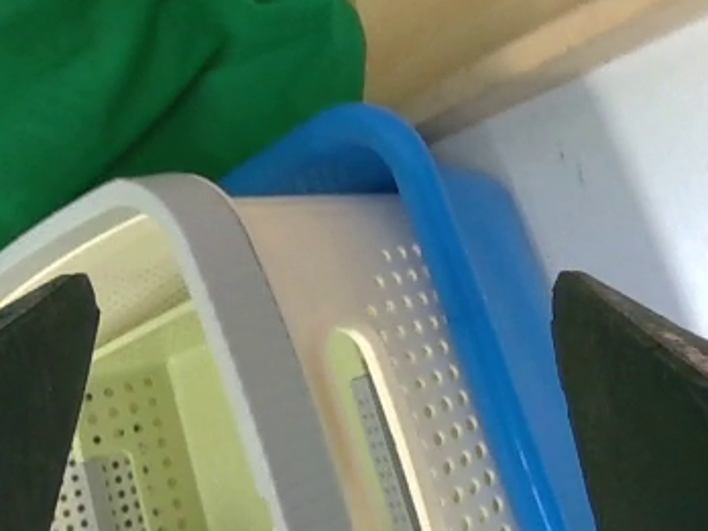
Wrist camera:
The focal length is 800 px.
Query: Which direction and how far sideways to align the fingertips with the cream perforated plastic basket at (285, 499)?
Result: That's 1.1 cm to the left.
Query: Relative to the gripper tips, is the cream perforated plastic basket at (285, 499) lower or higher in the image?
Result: In the image, the cream perforated plastic basket at (285, 499) appears lower than the gripper tips.
